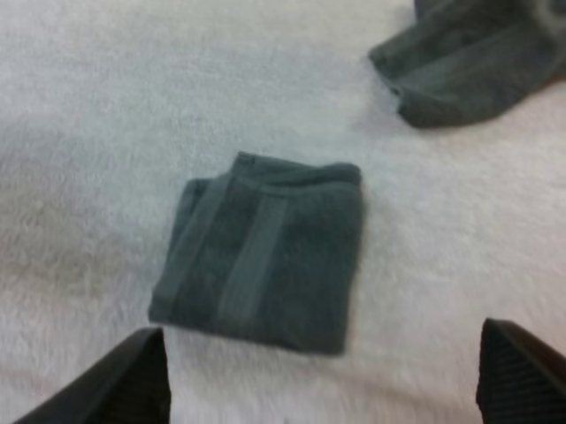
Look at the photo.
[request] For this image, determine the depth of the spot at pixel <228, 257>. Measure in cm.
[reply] 43.6 cm
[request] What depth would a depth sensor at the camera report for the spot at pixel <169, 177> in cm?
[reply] 46.9 cm
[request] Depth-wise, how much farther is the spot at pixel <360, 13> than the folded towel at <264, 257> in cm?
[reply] 8.0 cm
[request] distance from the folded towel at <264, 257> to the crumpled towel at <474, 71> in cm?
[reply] 23.0 cm
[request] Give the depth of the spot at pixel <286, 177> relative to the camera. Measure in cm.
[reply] 45.8 cm
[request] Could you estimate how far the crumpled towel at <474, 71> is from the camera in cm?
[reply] 44.5 cm
